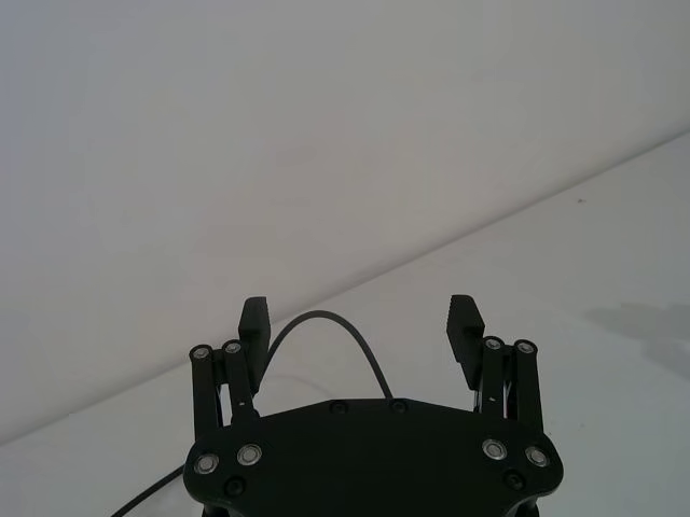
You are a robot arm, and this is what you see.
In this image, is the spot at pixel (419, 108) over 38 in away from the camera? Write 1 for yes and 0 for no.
0
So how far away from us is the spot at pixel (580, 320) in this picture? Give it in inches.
13
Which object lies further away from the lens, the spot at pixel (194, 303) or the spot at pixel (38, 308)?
spot at pixel (194, 303)
